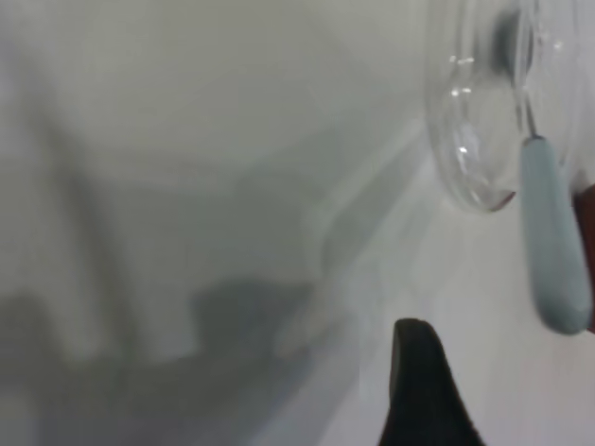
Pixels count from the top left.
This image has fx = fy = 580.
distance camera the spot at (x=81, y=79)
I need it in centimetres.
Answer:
about 8.4 cm
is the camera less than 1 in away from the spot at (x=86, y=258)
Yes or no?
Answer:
no
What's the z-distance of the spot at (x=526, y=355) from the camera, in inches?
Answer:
about 11.8 in
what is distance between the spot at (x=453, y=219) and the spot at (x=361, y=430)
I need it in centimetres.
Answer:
about 7.9 cm
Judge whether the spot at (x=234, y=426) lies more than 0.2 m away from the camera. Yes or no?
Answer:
no
